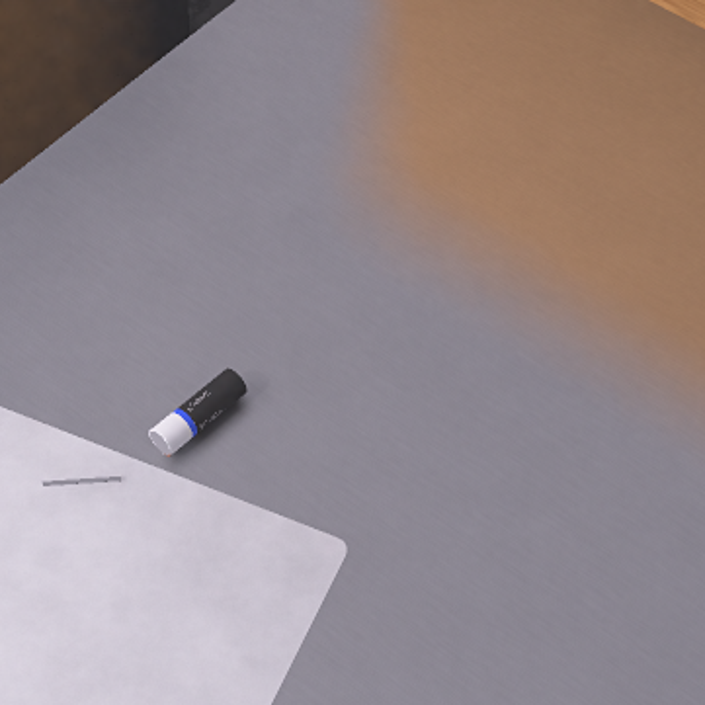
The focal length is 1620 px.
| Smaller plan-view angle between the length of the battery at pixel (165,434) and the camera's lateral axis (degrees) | 47 |
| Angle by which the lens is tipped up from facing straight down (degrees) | 37 |
